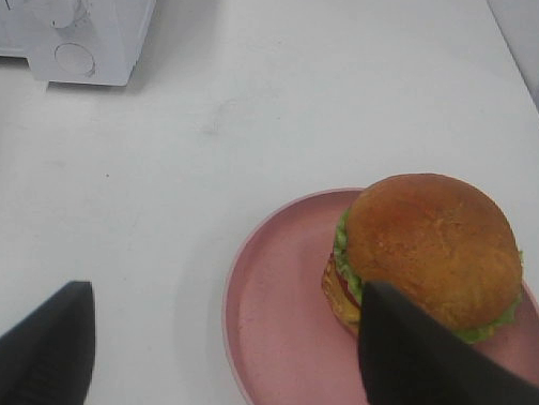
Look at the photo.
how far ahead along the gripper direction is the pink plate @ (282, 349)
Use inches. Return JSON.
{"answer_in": 7.2}
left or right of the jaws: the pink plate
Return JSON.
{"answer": "right"}
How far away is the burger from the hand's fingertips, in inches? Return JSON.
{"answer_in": 7.8}
